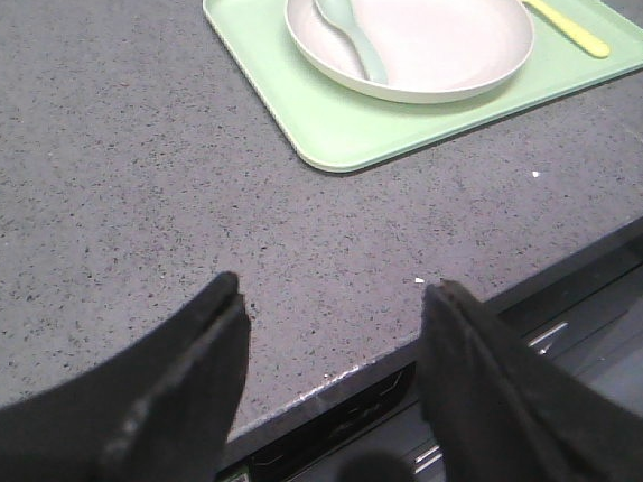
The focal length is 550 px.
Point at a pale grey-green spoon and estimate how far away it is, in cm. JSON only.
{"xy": [332, 0], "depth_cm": 51.2}
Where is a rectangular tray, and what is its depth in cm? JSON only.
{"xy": [339, 129], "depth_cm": 42.7}
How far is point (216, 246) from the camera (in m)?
0.35
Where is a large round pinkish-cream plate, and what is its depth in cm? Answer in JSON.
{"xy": [449, 33], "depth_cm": 52.1}
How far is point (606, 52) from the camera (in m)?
0.52
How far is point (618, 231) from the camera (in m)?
0.39
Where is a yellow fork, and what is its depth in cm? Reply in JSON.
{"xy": [594, 45], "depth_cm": 52.2}
